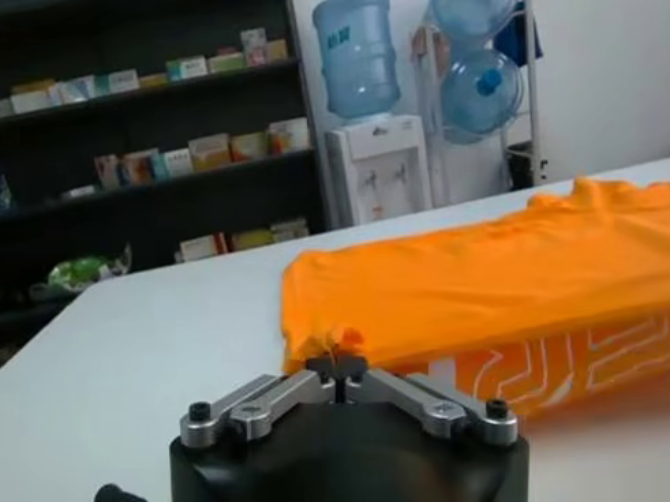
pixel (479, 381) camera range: 0.8 ft
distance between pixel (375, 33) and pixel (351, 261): 4.1 ft
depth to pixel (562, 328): 0.8 ft
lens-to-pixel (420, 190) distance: 5.3 ft
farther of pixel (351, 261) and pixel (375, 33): pixel (375, 33)
